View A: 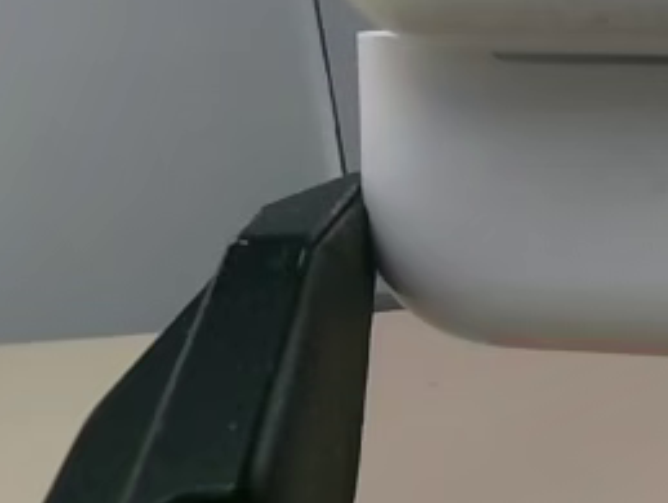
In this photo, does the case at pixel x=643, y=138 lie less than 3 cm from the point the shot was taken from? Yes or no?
no
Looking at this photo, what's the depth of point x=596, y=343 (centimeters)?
9.0 cm
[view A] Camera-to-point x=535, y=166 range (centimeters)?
8.6 cm
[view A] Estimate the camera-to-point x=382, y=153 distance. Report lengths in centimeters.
9.0 cm
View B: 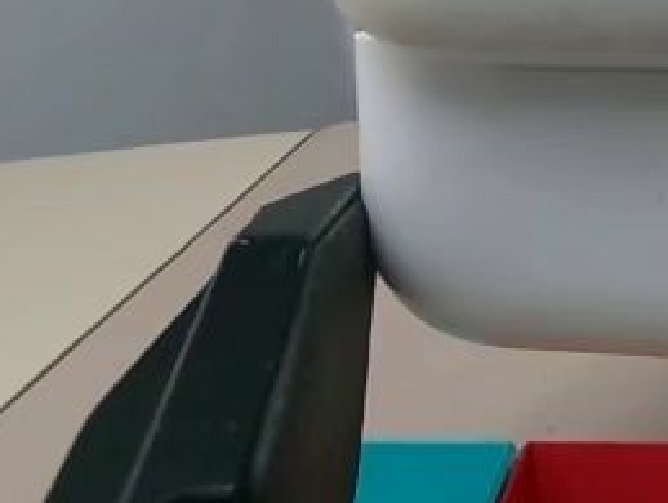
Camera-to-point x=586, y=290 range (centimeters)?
8.3 cm
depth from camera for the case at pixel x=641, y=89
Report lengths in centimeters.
7.6 cm
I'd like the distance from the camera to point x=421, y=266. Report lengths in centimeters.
8.7 cm
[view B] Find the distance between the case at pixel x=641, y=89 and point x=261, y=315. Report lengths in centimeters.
3.3 cm
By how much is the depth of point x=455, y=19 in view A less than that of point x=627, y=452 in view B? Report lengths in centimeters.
16.2 cm
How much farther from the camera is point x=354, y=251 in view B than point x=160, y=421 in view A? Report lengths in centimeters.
2.3 cm
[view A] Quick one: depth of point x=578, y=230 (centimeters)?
8.6 cm
